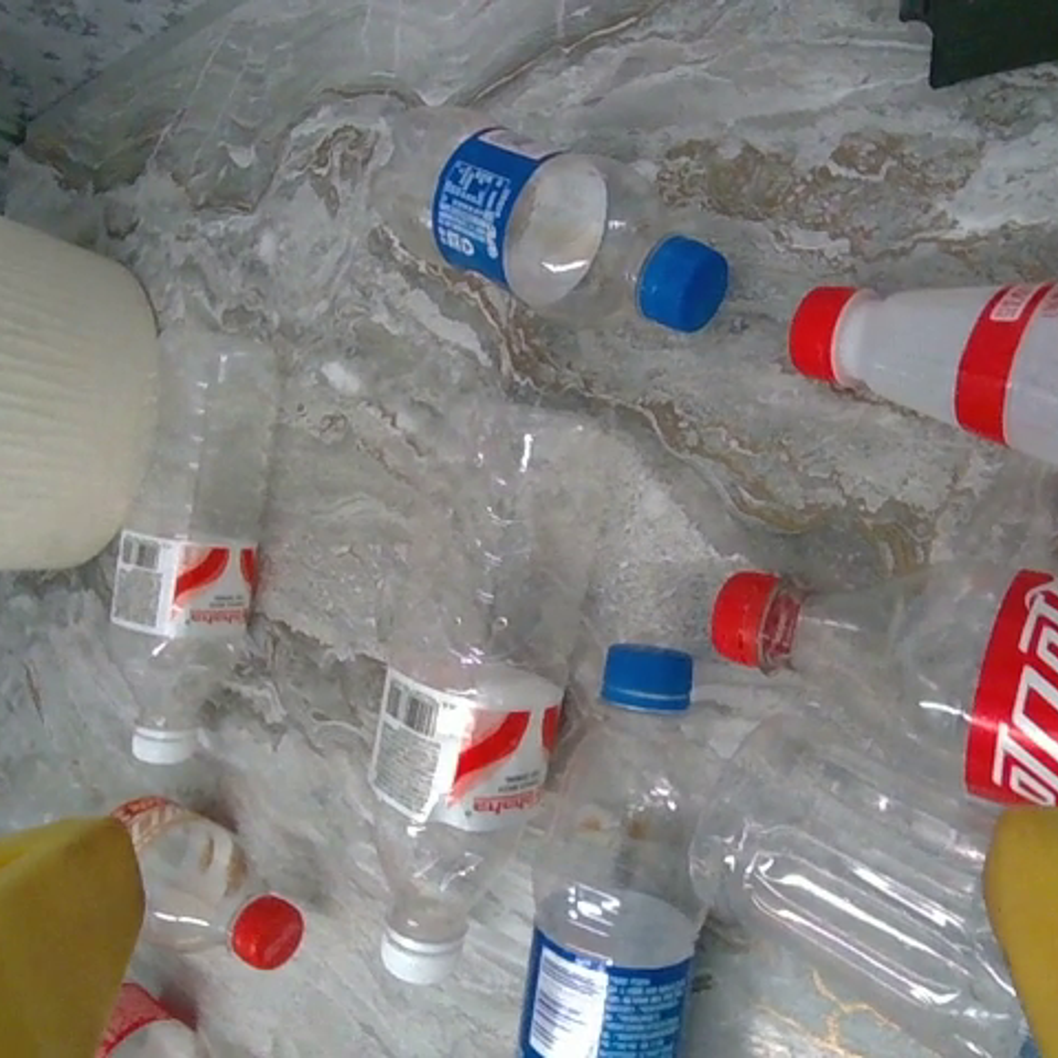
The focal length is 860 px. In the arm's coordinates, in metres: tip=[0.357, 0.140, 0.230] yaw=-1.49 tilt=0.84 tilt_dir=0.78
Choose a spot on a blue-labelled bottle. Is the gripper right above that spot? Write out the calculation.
Blue-labelled bottle: pixel (620, 915)
Where the gripper would land: (946, 736)
Offset right in the picture ≈ -0.104 m
Offset up in the picture ≈ -0.060 m
Picture right, in the arm's axes = (cos(yaw), sin(yaw)) = (cos(-1.49), sin(-1.49)) = (0.081, -0.997)
Picture up, in the arm's axes = (-sin(yaw), cos(yaw)) = (0.997, 0.081)
Move = offset right × picture right + offset up × picture up = -0.104 × (0.081, -0.997) + (-0.060) × (0.997, 0.081) = (-0.068, 0.099) m
Goal = tip + move = (0.357, 0.140) + (-0.068, 0.099) = (0.289, 0.239) m
Length of the move = √((-0.068)² + 0.099²) = 0.120 m
Lined up (within 0.02 m)? 0.120 ≥ 0.02, so no
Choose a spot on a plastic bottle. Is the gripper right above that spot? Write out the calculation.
Plastic bottle: pixel (569, 232)
Where the gripper would land: (946, 736)
Offset right in the picture ≈ -0.105 m
Offset up in the picture ≈ 0.176 m
Picture right, in the arm's axes = (cos(yaw), sin(yaw)) = (cos(-1.49), sin(-1.49)) = (0.081, -0.997)
Picture up, in the arm's axes = (-sin(yaw), cos(yaw)) = (0.997, 0.081)
Move = offset right × picture right + offset up × picture up = -0.105 × (0.081, -0.997) + 0.176 × (0.997, 0.081) = (0.167, 0.119) m
Goal = tip + move = (0.357, 0.140) + (0.167, 0.119) = (0.524, 0.259) m
Length of the move = √(0.167² + 0.119²) = 0.205 m
Lined up (within 0.02 m)? 0.205 ≥ 0.02, so no
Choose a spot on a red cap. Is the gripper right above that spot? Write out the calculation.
Red cap: pixel (267, 935)
Where the gripper would land: (946, 736)
Offset right in the picture ≈ -0.296 m
Offset up in the picture ≈ -0.095 m
Picture right, in the arm's axes = (cos(yaw), sin(yaw)) = (cos(-1.49), sin(-1.49)) = (0.081, -0.997)
Picture up, in the arm's axes = (-sin(yaw), cos(yaw)) = (0.997, 0.081)
Move = offset right × picture right + offset up × picture up = -0.296 × (0.081, -0.997) + (-0.095) × (0.997, 0.081) = (-0.119, 0.287) m
Goal = tip + move = (0.357, 0.140) + (-0.119, 0.287) = (0.238, 0.427) m
Length of the move = √((-0.119)² + 0.287²) = 0.311 m
Lined up (within 0.02 m)? 0.311 ≥ 0.02, so no
